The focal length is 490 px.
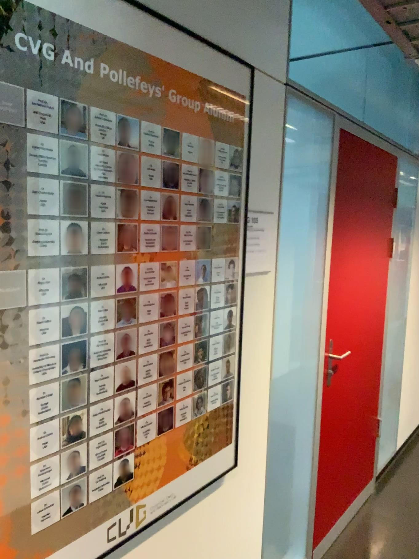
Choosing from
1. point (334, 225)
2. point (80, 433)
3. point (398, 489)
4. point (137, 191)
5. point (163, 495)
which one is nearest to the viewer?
point (80, 433)

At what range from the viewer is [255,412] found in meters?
1.80

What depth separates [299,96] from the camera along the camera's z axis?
1.87 m

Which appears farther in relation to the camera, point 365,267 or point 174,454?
point 365,267

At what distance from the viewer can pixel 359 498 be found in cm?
300

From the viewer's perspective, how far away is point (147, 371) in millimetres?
1262

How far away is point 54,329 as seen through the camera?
40.1 inches

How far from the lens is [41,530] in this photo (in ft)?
3.40

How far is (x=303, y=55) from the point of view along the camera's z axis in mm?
3787

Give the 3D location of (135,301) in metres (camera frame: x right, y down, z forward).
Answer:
(-0.18, 0.06, 1.20)

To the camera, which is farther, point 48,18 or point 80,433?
point 80,433

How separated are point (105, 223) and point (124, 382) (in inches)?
15.3

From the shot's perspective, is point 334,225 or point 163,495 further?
point 334,225

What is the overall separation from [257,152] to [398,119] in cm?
224

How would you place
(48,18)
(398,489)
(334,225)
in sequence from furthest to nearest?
(398,489) → (334,225) → (48,18)

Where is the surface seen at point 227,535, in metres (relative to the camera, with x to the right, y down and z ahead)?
(0.06, 0.89, 1.72)

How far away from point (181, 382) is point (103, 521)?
394 millimetres

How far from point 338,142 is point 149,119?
1.29 metres

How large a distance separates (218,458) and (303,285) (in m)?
0.82

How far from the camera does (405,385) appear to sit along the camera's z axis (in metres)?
3.62

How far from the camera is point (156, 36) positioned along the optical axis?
1.19 meters

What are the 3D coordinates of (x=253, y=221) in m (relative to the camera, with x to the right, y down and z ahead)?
(0.15, -0.19, 1.65)

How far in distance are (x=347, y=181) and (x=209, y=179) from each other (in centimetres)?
119
